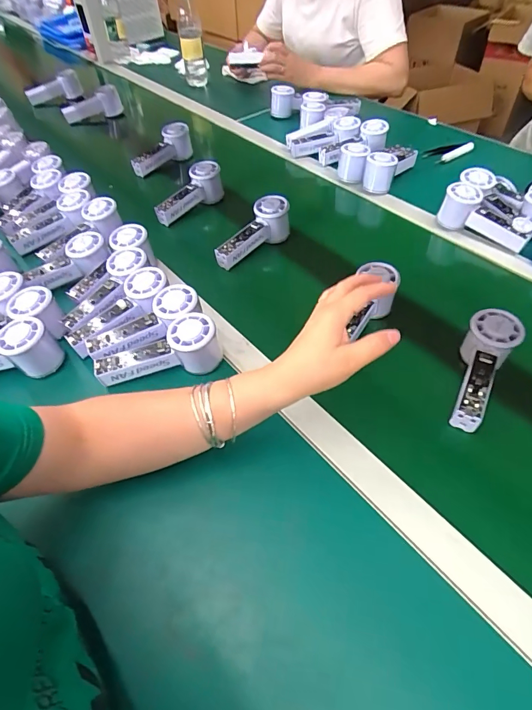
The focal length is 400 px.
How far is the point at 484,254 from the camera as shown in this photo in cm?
66.4

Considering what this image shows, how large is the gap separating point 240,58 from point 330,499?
1.202 meters

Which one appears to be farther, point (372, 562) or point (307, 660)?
point (372, 562)

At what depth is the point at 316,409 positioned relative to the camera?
1.543 ft

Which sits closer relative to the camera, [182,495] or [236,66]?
[182,495]

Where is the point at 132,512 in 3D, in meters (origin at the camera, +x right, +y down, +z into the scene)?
(-0.132, 0.156, 0.400)

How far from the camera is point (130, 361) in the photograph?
0.490 meters

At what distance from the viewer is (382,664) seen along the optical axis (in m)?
0.327

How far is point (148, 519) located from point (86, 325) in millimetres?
274

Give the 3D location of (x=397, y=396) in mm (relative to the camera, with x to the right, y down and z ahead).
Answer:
(178, 56, 546)

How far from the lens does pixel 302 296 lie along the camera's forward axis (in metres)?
0.714

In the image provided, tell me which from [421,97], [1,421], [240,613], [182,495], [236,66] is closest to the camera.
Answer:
[1,421]

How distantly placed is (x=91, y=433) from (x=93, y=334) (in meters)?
0.184

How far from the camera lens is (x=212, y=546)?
38.4 centimetres

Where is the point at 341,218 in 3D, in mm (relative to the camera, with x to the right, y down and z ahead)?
(167, -301, 892)

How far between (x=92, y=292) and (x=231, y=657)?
466mm

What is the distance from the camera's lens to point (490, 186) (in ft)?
2.258

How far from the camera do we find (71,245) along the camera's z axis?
0.603 meters

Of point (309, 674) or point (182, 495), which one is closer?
point (309, 674)

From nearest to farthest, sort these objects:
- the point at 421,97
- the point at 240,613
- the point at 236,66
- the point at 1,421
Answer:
the point at 1,421 < the point at 240,613 < the point at 236,66 < the point at 421,97

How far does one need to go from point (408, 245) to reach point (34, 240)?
2.215 ft

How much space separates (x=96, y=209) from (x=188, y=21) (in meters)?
0.774

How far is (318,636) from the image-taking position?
34.1 cm
